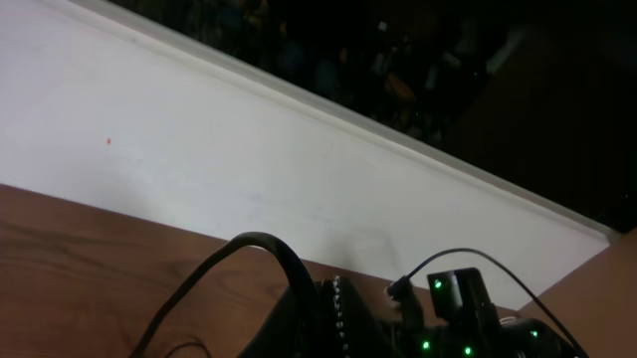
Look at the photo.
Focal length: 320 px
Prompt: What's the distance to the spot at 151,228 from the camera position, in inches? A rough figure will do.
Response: The camera is 26 in from the spot at 151,228.

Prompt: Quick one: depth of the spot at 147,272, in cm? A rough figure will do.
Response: 59 cm from the camera.

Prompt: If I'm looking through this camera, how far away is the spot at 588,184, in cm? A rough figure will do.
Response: It's 109 cm away.

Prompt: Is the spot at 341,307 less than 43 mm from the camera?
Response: No.

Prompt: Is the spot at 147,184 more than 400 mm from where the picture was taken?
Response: Yes.

